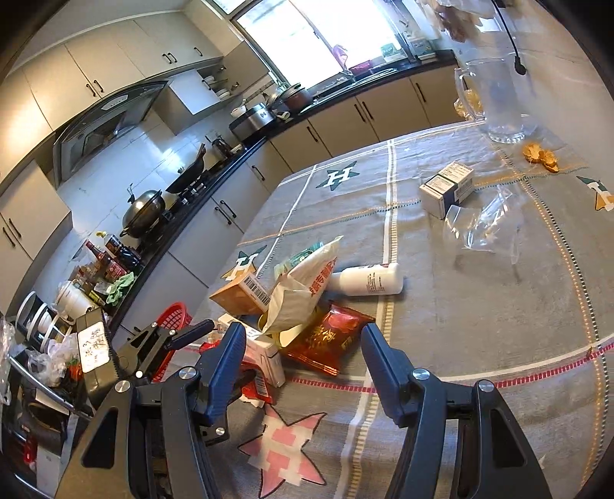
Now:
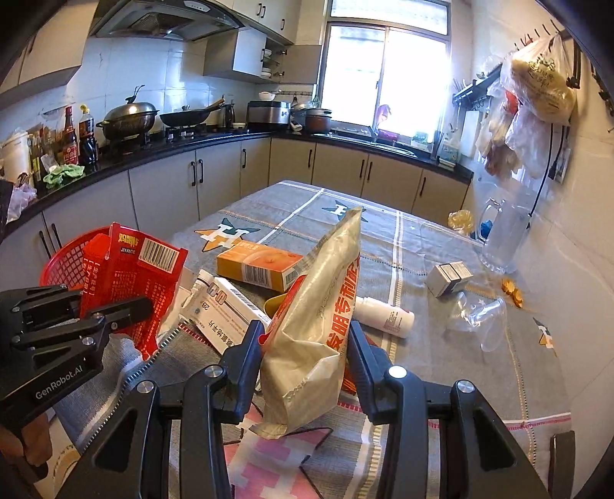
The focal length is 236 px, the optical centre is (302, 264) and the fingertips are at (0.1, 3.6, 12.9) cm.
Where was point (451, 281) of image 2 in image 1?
[444, 194]
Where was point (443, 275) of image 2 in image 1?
[432, 192]
